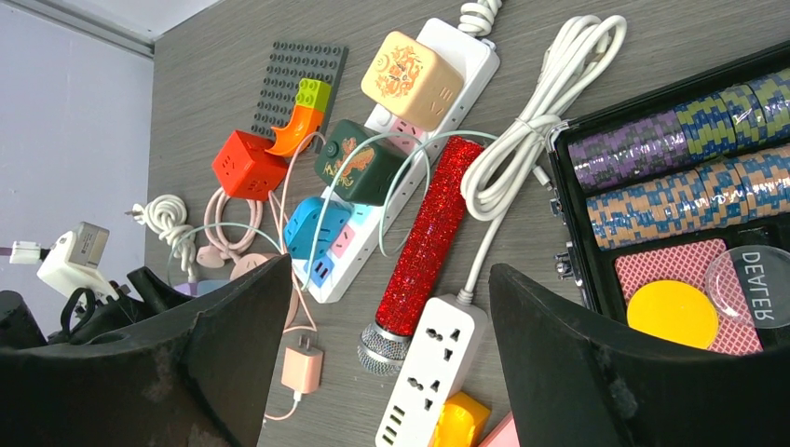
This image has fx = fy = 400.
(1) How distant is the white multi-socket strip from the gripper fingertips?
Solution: 23.3 cm in a straight line.
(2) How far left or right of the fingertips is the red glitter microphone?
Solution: 2.7 cm right, approximately.
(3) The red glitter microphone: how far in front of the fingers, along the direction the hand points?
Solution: 13.2 cm along the approach axis.
